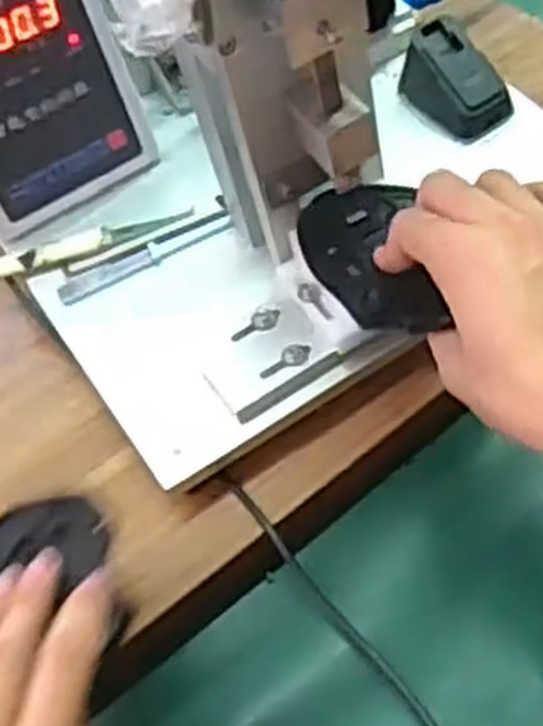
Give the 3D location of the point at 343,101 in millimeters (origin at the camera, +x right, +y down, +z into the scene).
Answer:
(32, -114, 468)

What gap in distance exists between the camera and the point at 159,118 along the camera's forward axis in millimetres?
663

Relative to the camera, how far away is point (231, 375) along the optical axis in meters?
0.527

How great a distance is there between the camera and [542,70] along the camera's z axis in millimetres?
655

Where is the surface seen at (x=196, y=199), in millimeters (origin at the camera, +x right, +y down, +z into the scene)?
(-42, -93, 616)

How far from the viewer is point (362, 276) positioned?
0.505 m

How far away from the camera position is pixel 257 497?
52.2 centimetres

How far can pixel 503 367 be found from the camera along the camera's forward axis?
399 mm

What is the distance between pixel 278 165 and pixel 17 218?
0.624 feet

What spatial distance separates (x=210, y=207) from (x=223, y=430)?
156 millimetres

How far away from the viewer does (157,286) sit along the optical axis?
59.2 centimetres

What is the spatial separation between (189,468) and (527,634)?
187 millimetres

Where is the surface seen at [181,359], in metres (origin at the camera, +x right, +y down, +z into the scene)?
(-0.046, -0.001, 0.544)

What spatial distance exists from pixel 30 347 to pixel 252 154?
20.0cm

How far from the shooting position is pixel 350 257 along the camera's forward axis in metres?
0.508

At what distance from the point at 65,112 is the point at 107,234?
2.69 inches

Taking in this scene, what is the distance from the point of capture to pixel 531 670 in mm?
482

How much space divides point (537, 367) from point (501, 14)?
15.25 inches
